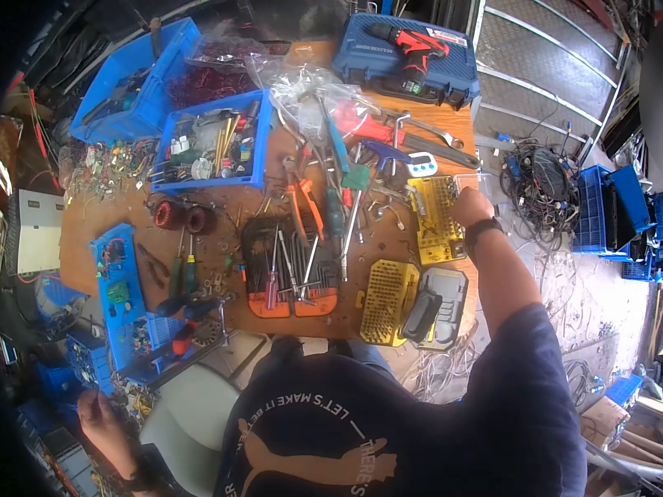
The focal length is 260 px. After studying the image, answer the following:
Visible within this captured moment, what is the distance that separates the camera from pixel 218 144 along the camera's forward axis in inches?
19.28

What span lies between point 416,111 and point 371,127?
5.31 inches

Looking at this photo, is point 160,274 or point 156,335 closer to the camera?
point 160,274

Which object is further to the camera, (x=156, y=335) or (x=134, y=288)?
(x=156, y=335)

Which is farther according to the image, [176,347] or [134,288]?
[134,288]

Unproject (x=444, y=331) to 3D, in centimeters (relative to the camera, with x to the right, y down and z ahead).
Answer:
(24.5, 18.5, 49.9)

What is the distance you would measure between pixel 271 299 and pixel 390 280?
24.9 cm

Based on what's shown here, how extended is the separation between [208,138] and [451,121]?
0.572 metres

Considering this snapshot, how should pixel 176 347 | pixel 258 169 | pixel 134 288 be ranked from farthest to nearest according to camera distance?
pixel 134 288 → pixel 258 169 → pixel 176 347

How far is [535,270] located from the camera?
1120 mm

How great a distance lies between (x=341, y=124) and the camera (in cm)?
52.1

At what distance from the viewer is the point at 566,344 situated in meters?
1.036

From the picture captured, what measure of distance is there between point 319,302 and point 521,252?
4.037 ft

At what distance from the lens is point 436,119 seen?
1.733 feet

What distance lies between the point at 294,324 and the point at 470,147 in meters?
0.582

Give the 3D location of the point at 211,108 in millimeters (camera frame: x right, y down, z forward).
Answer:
(-302, -337, 502)

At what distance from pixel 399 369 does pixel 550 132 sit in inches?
63.41

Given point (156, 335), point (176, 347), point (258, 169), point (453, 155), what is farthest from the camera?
point (156, 335)

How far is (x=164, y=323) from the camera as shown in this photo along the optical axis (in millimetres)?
1009

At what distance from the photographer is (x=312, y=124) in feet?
1.683

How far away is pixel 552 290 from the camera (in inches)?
43.36

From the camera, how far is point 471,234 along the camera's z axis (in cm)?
36.8

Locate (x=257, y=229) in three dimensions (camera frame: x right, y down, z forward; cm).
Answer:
(-16.1, -4.1, 53.7)
